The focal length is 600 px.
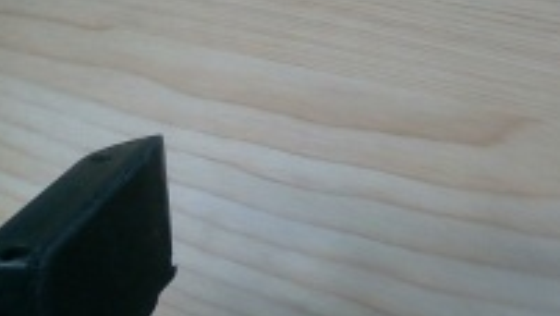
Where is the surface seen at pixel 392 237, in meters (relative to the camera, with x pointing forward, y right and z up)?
(0.146, 0.028, -0.019)

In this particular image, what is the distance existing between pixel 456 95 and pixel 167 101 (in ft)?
0.28

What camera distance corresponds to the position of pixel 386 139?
16.3 centimetres

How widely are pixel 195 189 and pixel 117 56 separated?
0.195ft

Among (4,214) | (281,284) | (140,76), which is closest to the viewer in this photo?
(281,284)

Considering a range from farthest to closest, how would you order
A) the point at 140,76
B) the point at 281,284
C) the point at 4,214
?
the point at 140,76, the point at 4,214, the point at 281,284

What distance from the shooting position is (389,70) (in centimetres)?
17.7

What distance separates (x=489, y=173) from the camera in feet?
0.50

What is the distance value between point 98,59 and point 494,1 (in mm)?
128

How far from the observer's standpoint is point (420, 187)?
6.02 inches

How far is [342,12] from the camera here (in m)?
0.19

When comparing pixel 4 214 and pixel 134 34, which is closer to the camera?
pixel 4 214

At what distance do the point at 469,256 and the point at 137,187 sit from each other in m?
0.09

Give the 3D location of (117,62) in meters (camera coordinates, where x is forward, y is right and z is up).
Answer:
(0.193, -0.050, 0.030)

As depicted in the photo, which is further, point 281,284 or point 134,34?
point 134,34

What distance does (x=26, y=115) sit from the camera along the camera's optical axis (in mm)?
185

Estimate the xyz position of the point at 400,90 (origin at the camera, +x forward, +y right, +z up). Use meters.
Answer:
(0.172, 0.035, 0.020)

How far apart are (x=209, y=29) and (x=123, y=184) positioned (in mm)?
123

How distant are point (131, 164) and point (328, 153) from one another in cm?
8.3

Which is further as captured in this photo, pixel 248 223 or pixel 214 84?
pixel 214 84

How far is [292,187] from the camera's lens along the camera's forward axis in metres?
0.16

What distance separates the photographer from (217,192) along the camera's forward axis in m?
0.16

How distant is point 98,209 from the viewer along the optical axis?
0.253 ft
